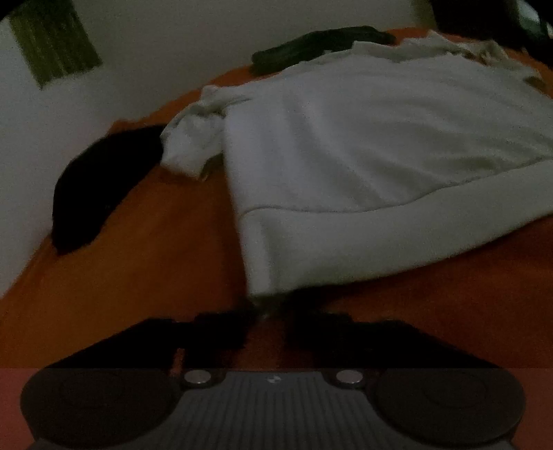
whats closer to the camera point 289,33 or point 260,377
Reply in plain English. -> In the depth comparison of point 289,33 and point 260,377, the closer one is point 260,377.
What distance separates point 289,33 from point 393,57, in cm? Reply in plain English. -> The estimated distance from point 393,57 to point 289,33 is 81.3cm.
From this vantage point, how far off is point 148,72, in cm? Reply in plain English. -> Point 148,72 has a depth from the camera of 98.1cm.
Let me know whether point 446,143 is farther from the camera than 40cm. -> Nope
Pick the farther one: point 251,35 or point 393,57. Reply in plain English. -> Between point 251,35 and point 393,57, the one lying at greater depth is point 251,35.
